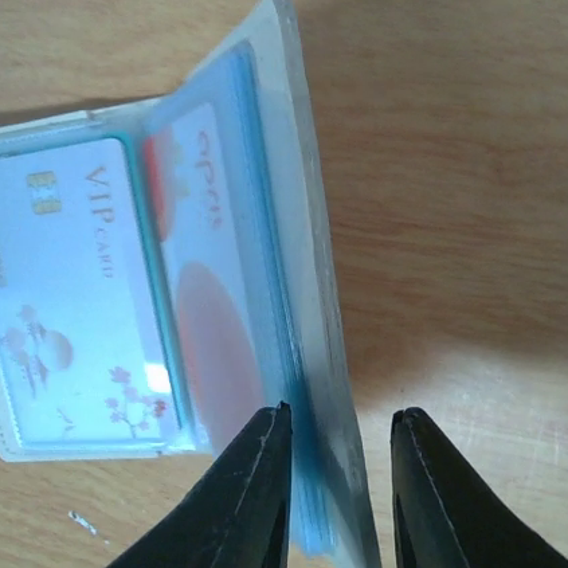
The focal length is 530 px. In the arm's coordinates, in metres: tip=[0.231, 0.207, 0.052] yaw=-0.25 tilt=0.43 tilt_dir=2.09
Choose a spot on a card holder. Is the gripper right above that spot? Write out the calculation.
Card holder: at (140, 249)
Where the gripper would land: (340, 435)
Offset right in the image: about -0.069 m
Offset up in the image: about 0.026 m
Image right, in the arm's axes = (cos(yaw), sin(yaw)) = (cos(-0.25), sin(-0.25)) = (0.969, -0.247)
Image up, in the arm's axes = (-sin(yaw), cos(yaw)) = (0.247, 0.969)
Move = offset right * image right + offset up * image up = -0.069 * (0.969, -0.247) + 0.026 * (0.247, 0.969) = (-0.060, 0.042) m
Goal = tip + move = (0.231, 0.207) + (-0.060, 0.042) = (0.171, 0.249) m
Length of the move = sqrt((-0.060)^2 + 0.042^2) = 0.073 m
Lined up (within 0.02 m)? 0.073 >= 0.02, so no
